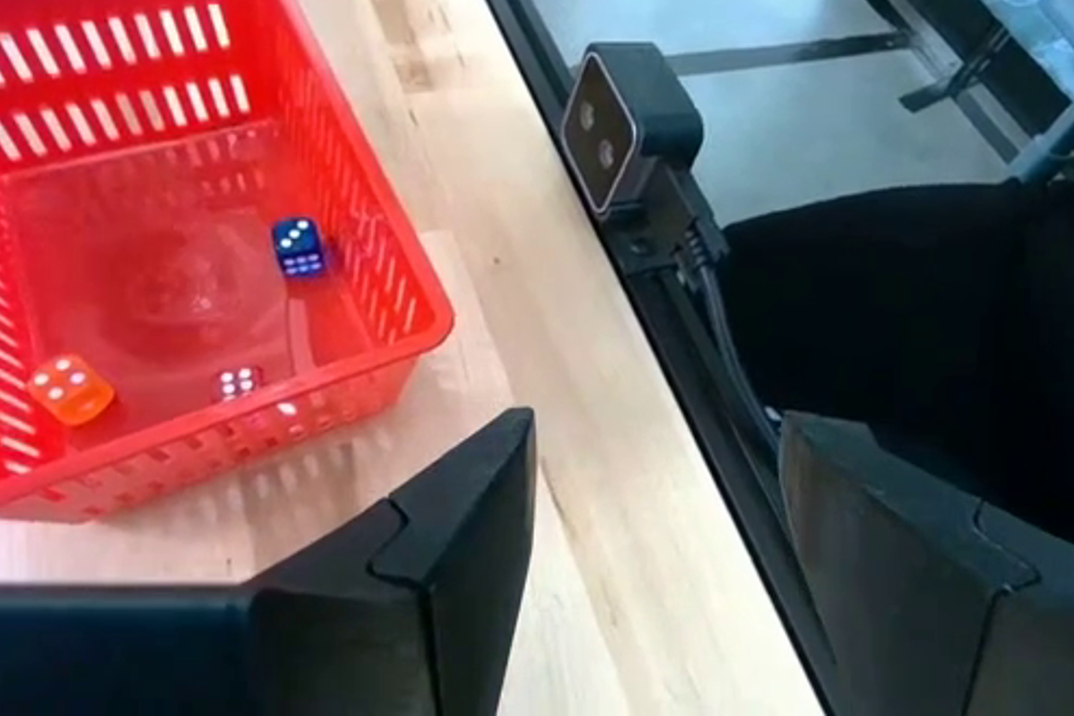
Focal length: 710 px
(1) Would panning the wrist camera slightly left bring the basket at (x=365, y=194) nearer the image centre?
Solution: Yes
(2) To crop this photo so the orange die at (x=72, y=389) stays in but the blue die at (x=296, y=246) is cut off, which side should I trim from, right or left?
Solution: Right
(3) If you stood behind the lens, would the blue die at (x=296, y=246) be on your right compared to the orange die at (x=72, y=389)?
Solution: Yes
